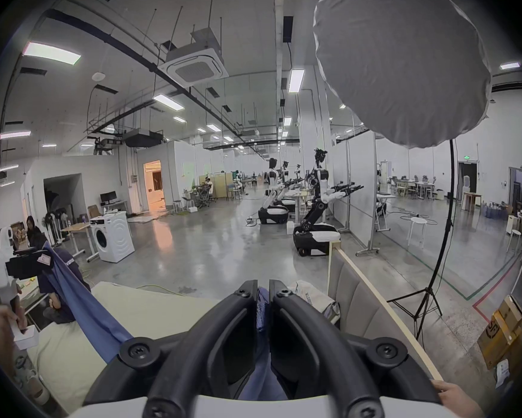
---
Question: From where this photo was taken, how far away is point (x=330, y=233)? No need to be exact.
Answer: Approximately 235 cm

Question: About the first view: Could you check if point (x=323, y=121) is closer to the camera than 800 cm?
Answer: Yes

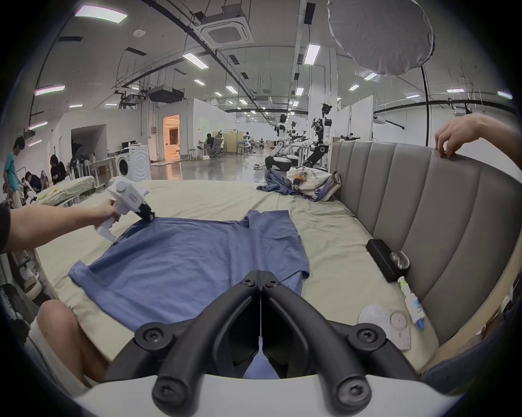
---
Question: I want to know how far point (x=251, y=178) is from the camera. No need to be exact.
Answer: Approximately 331 cm

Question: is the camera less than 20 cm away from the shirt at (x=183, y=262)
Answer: No

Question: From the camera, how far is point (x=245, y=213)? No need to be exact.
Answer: Approximately 63 cm

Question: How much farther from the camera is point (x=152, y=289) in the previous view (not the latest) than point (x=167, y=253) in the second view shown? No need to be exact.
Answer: 133 cm

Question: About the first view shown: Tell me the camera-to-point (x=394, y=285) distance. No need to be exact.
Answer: Approximately 143 cm

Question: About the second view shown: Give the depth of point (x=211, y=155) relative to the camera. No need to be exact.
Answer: Approximately 651 cm

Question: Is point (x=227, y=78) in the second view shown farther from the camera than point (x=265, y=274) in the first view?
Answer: Yes

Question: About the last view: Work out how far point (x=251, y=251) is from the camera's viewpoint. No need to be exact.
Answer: Approximately 41 cm

